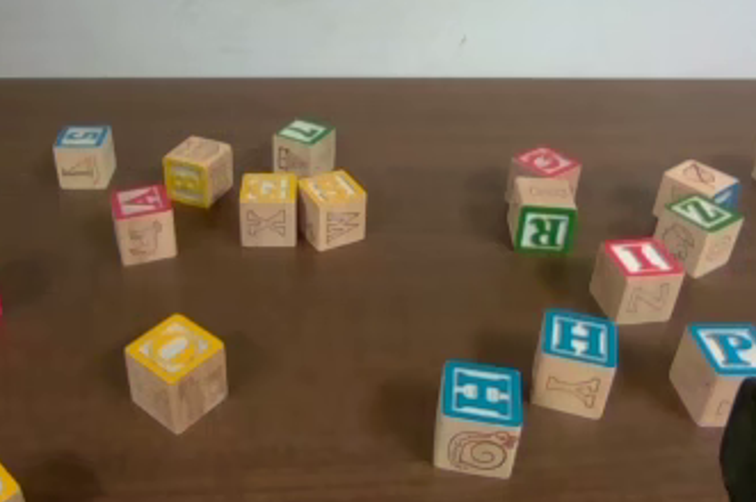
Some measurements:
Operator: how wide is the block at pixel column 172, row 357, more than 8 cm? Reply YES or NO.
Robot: NO
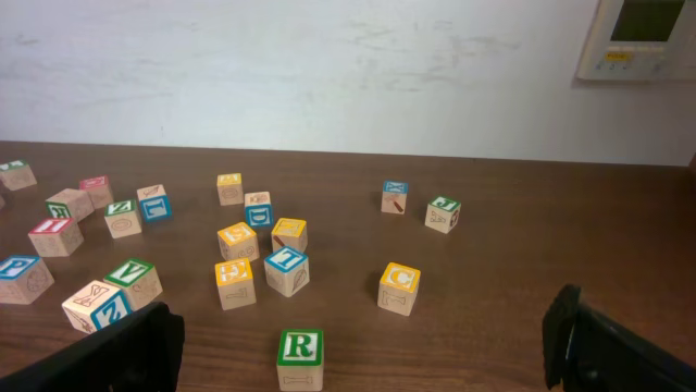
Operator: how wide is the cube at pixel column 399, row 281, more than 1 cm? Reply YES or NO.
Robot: YES
